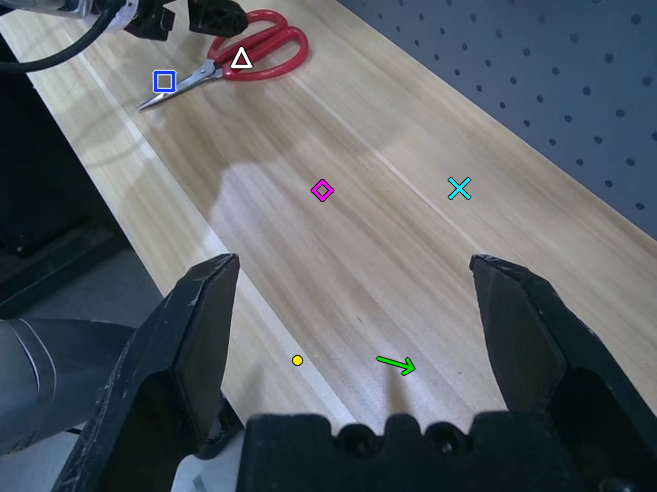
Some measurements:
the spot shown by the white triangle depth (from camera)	37 cm
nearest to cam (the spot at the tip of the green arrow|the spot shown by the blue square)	The spot at the tip of the green arrow
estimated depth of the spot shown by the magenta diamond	31 cm
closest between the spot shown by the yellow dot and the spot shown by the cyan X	The spot shown by the yellow dot
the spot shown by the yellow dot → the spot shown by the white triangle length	28 cm
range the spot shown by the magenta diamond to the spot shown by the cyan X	10 cm
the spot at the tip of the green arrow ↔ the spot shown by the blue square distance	32 cm
